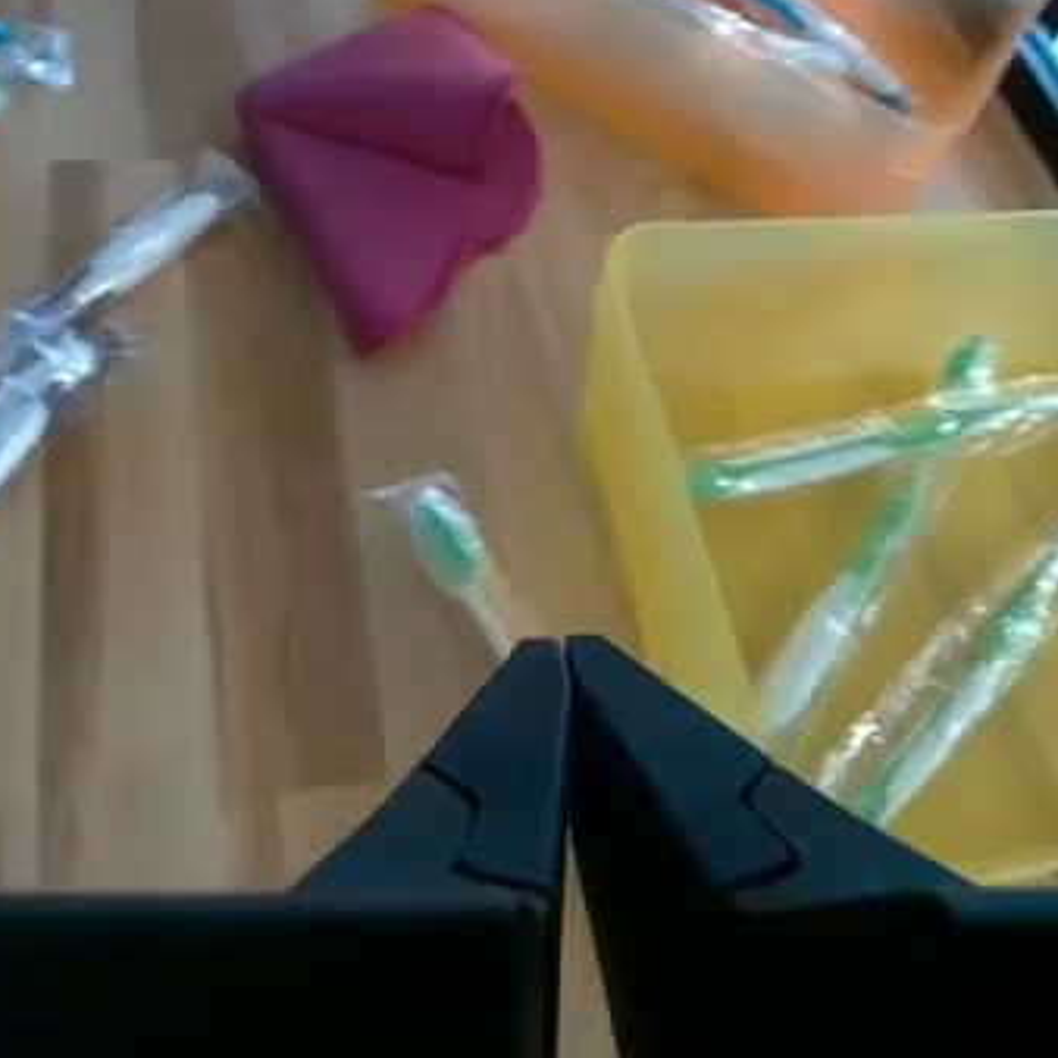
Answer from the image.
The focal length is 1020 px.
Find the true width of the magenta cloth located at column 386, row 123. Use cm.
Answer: 9.4 centimetres
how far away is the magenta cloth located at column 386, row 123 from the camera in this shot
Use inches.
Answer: 14.1 inches
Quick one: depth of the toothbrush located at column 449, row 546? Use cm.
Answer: 28.4 centimetres
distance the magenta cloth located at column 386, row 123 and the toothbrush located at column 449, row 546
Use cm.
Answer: 16.5 centimetres
